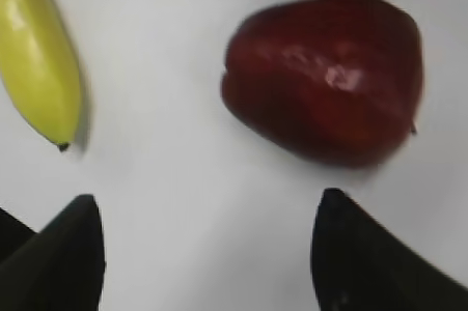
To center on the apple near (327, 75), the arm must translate right.
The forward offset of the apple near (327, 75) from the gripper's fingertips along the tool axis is 8 centimetres.
